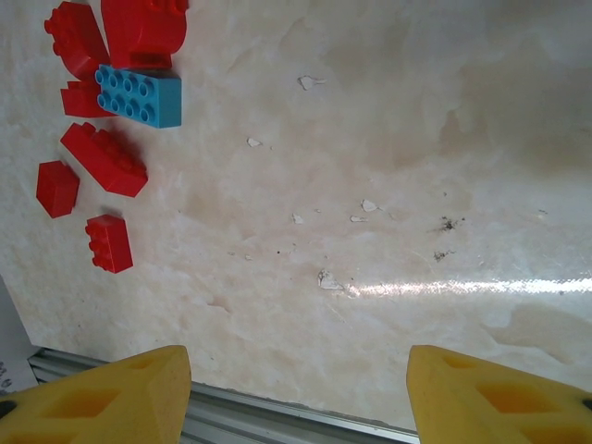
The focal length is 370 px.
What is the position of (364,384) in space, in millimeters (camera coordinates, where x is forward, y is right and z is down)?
(234, 44, 102)

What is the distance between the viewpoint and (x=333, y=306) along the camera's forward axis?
0.228 meters

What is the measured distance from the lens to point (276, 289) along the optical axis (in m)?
0.251

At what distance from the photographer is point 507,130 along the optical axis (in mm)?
149

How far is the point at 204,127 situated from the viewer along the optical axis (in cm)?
24.2

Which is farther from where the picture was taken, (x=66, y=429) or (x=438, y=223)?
(x=438, y=223)

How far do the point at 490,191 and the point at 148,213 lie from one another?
25.9 cm

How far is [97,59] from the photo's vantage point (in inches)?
10.50

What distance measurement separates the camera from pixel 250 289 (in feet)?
0.874

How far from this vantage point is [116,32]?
215mm

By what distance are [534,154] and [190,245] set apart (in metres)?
0.236

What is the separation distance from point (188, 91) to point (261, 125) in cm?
6.4

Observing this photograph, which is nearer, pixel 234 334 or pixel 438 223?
pixel 438 223

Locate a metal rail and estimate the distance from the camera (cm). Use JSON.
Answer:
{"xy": [277, 416], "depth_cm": 30.5}

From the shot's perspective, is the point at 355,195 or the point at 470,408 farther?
the point at 355,195

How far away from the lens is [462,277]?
0.584 feet

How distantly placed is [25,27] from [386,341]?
0.403 meters

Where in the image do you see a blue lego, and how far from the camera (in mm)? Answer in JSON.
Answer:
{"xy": [139, 96], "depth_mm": 239}

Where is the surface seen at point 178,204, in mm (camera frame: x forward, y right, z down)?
(282, -91, -16)
